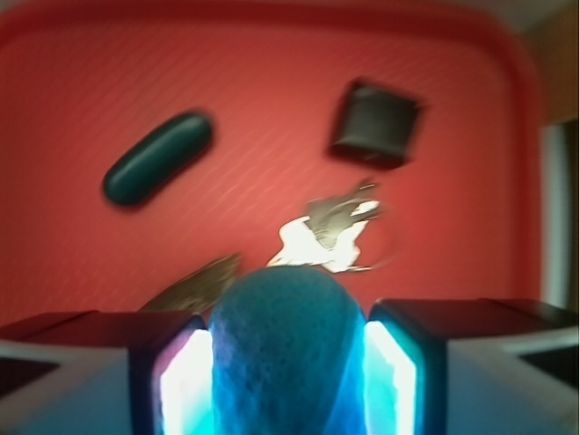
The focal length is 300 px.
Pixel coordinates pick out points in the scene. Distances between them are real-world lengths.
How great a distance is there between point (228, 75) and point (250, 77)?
0.014m

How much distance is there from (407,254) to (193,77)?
0.593 ft

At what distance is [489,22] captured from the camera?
18.9 centimetres

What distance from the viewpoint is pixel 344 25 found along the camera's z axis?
0.192 metres

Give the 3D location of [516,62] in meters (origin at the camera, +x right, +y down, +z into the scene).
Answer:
(0.173, -0.115, 0.195)

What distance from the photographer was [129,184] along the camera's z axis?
16.6 cm

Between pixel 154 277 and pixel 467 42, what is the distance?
26.9 centimetres

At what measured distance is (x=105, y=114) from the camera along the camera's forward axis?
18.0 centimetres

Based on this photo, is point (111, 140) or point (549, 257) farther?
point (549, 257)

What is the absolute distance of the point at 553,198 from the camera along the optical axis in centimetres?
21.5

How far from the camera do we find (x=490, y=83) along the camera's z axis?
205 mm

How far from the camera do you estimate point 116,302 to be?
0.182 metres

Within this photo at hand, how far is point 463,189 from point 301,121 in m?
0.123

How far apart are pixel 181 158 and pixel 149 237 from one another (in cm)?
5.3

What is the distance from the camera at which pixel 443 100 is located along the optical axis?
201mm

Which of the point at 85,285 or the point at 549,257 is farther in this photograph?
the point at 549,257

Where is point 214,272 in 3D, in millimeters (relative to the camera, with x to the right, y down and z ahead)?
(-35, 29, 172)

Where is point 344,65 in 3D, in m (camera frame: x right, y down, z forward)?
(0.046, -0.103, 0.194)

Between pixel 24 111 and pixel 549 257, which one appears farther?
pixel 549 257

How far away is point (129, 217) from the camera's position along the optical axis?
0.597ft

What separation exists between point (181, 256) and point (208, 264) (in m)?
0.021
